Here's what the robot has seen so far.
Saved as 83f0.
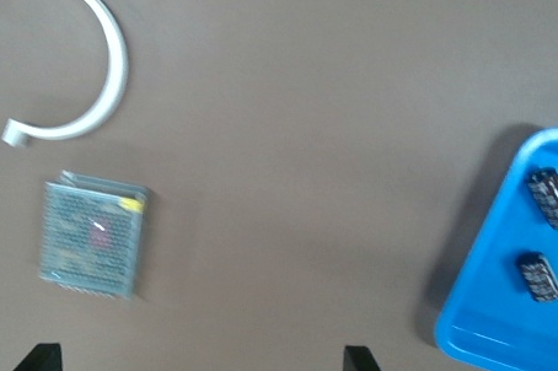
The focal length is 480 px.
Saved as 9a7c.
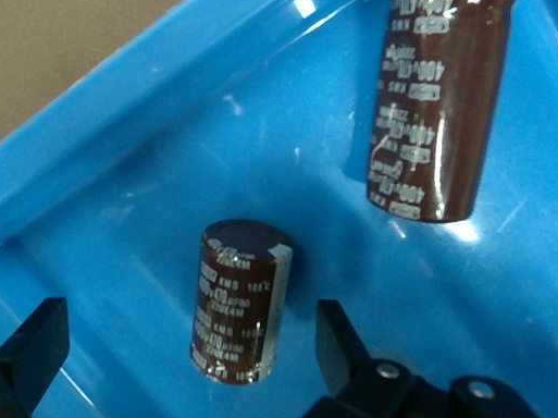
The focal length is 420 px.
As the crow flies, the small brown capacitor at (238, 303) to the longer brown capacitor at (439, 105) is 8 cm.
